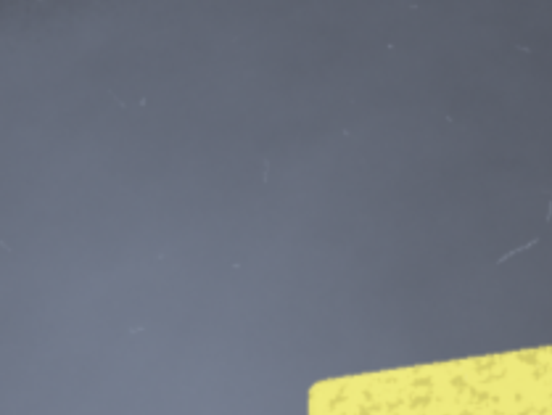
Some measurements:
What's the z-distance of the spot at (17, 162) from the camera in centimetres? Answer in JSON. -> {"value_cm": 32.0}
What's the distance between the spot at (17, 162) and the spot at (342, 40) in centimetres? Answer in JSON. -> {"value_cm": 11.8}
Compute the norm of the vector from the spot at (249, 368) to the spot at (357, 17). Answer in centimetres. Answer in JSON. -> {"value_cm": 15.2}
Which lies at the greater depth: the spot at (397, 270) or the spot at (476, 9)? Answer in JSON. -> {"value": "spot at (476, 9)"}
